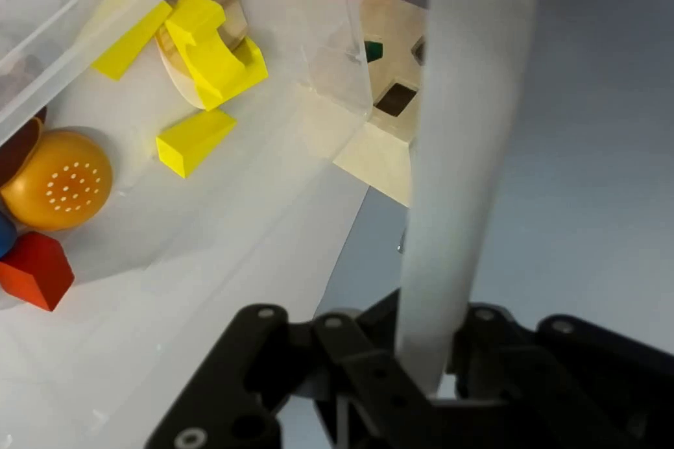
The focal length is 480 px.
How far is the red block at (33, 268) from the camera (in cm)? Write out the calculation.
Actual span ≈ 4.6 cm
Endpoints: (13, 247), (61, 298)
Span in pixels = sqrt((61 - 13)^2 + (298 - 247)^2) = 70 px
Distance from the camera = focal length * actual span / span in pixels = 480 * 4.6 / 70 = 31.5 cm
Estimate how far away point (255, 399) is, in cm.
9.6
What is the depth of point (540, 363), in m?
0.099
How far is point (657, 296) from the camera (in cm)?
65.9
